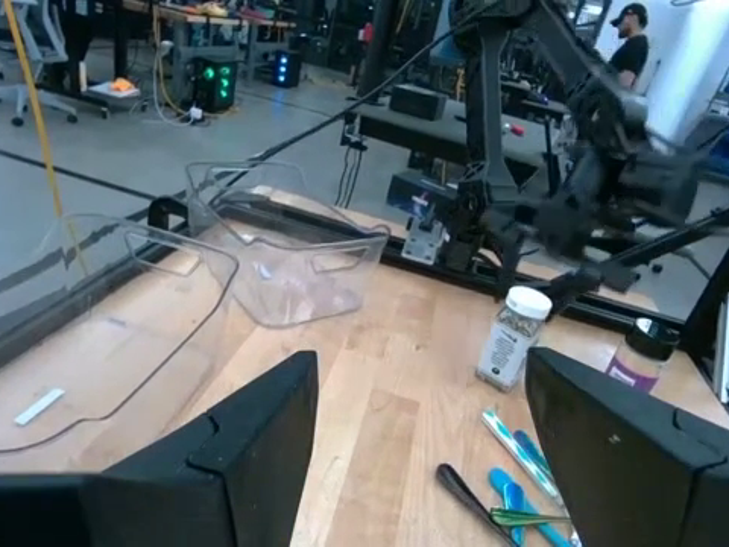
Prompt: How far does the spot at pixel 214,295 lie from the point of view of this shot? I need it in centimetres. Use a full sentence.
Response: Along the camera's viewing axis, the spot at pixel 214,295 is 57.3 centimetres out.

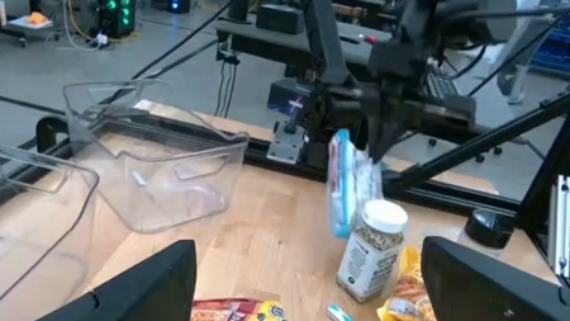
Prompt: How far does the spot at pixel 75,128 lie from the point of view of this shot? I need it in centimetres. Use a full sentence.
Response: Along the camera's viewing axis, the spot at pixel 75,128 is 55.4 centimetres out.

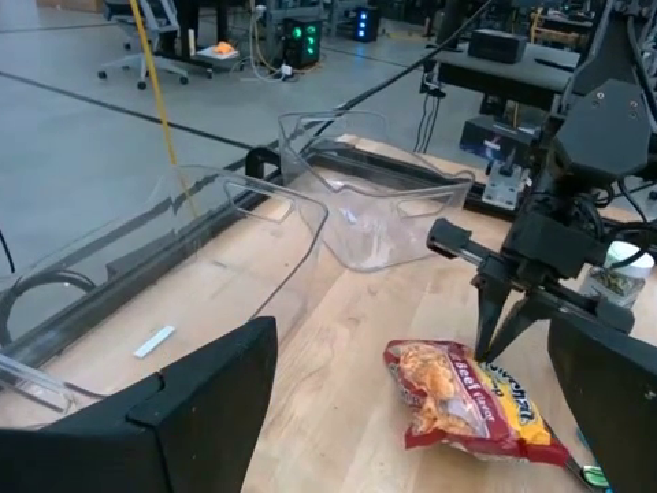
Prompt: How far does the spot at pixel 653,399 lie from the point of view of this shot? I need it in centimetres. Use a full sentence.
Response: Along the camera's viewing axis, the spot at pixel 653,399 is 6.7 centimetres out.

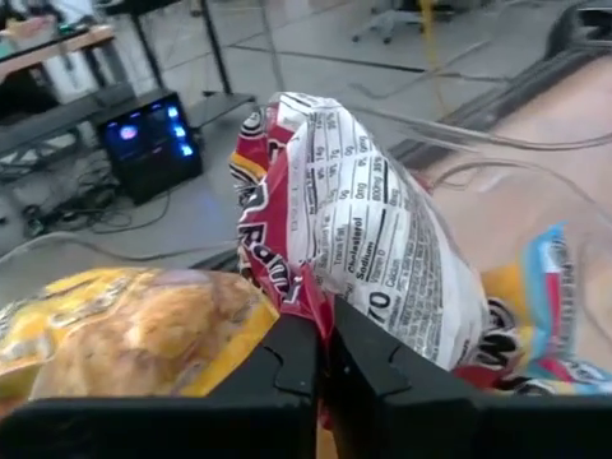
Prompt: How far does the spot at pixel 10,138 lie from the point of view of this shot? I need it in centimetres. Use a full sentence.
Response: Along the camera's viewing axis, the spot at pixel 10,138 is 199.5 centimetres out.

